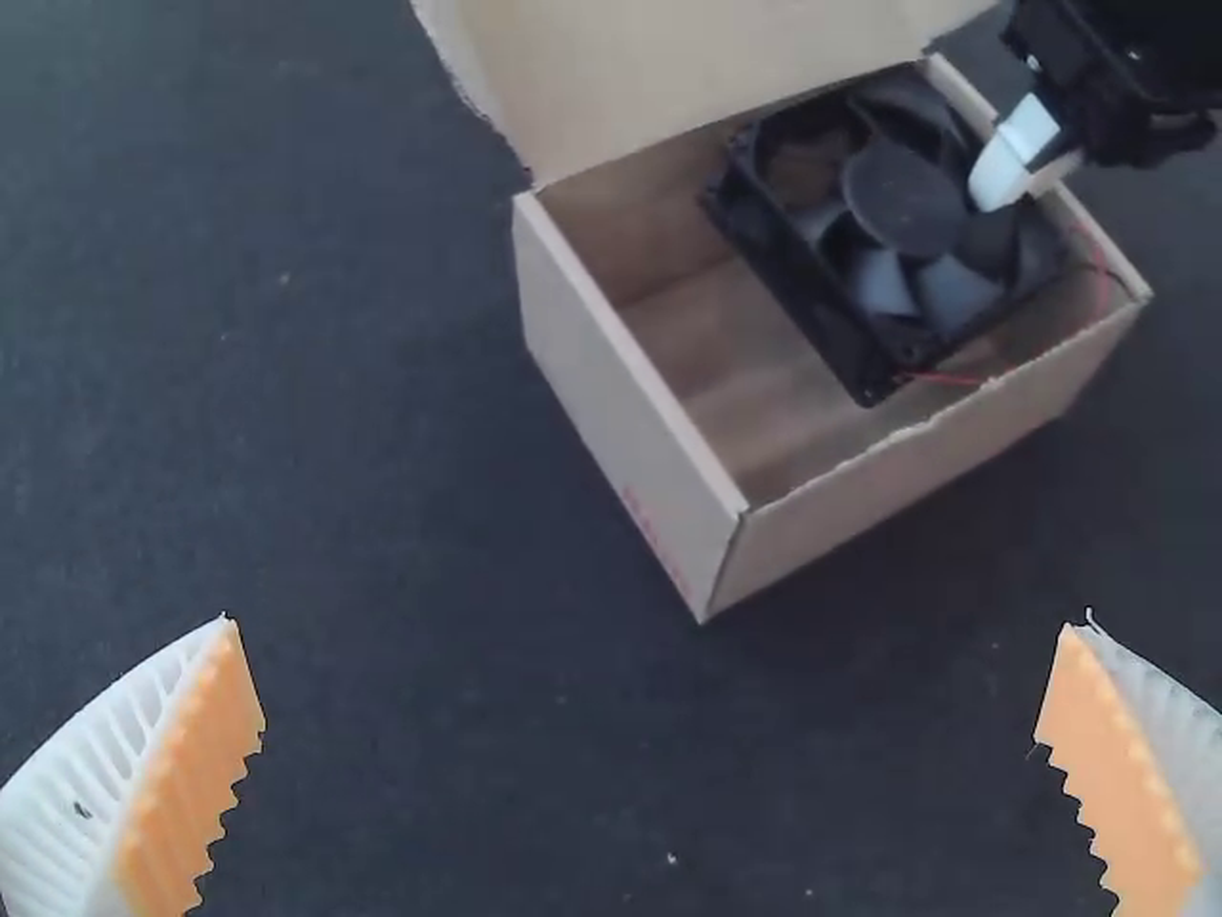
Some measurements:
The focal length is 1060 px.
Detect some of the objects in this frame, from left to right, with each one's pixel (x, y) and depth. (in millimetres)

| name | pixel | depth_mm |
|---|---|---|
| cardboard box | [741, 463] | 377 |
| black cooling fan | [852, 205] | 317 |

